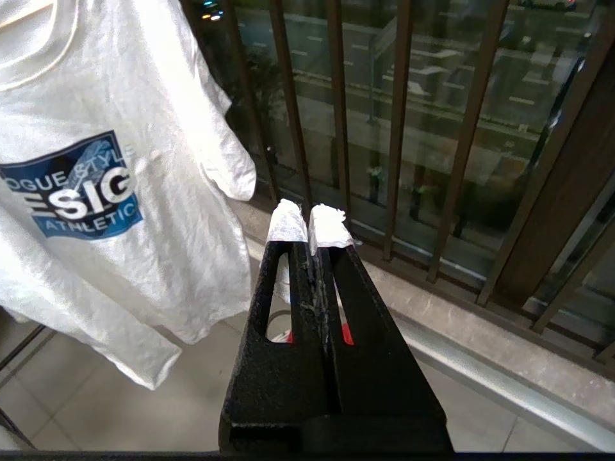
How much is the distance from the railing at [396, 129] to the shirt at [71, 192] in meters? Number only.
0.603
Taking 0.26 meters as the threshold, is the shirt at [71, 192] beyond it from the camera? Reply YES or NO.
YES
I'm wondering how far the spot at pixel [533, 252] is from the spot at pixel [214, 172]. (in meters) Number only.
0.650
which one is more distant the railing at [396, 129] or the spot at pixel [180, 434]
spot at pixel [180, 434]
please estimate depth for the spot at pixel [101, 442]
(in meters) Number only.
1.208
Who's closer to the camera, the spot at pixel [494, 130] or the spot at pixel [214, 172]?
spot at pixel [214, 172]
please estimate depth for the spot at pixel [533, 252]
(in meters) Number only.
0.856
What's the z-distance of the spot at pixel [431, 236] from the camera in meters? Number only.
1.023
